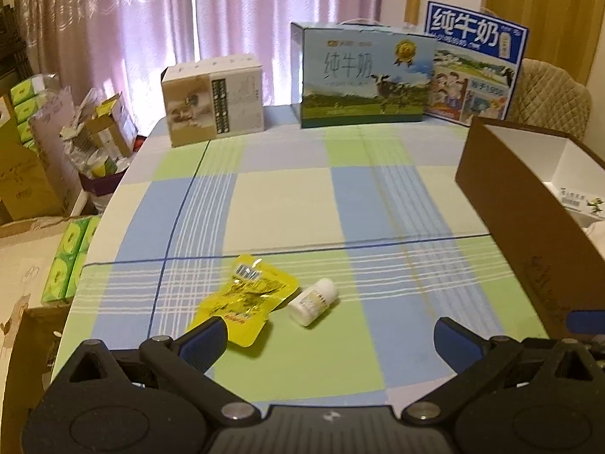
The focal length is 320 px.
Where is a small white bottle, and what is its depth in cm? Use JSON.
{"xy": [313, 302], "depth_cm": 28.1}
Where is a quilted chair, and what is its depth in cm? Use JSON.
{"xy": [553, 100], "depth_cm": 67.8}
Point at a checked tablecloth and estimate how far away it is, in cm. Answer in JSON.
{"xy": [362, 210], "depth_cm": 41.5}
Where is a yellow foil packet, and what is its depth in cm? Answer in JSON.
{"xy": [242, 300], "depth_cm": 28.0}
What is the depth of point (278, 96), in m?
1.414
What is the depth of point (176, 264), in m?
0.332
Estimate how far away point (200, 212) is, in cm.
39.4
